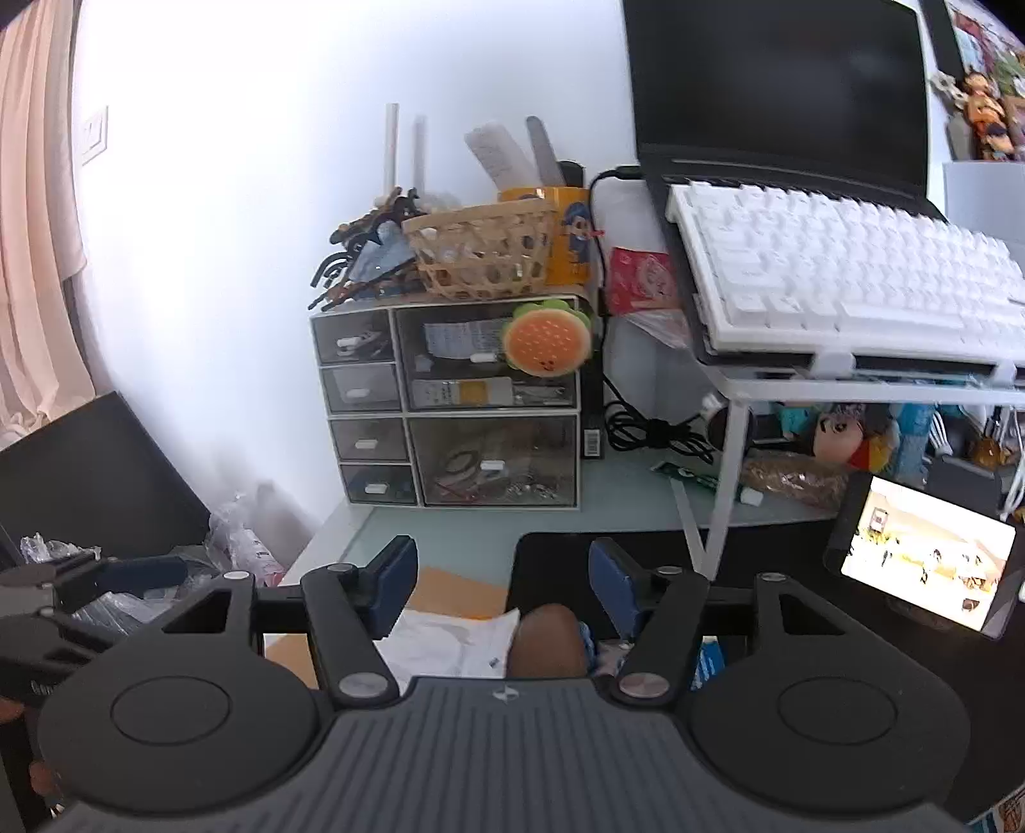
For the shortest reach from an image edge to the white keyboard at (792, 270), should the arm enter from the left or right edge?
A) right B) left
A) right

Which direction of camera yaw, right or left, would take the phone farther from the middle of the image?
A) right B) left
B) left

